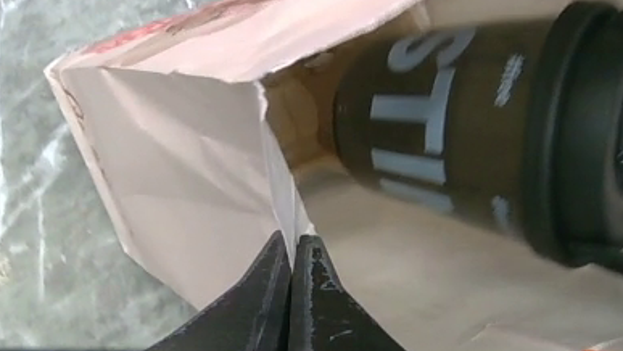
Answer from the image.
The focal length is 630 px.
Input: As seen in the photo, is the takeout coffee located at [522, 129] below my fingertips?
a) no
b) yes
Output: a) no
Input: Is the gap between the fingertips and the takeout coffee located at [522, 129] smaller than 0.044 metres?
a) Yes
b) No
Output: b) No
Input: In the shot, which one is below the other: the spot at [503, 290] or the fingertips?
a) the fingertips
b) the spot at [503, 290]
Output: b) the spot at [503, 290]
